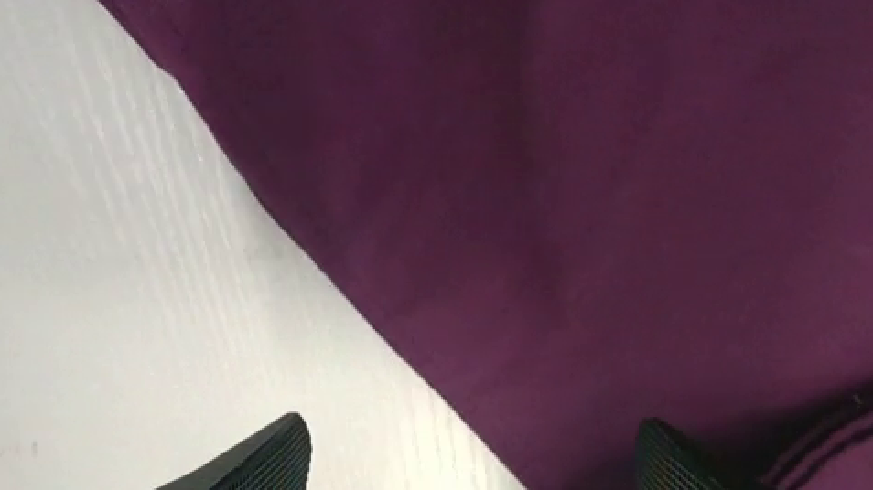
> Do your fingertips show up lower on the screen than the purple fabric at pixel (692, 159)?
yes
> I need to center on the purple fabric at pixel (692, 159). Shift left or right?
right
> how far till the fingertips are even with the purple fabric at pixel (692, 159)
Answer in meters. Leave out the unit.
0.048
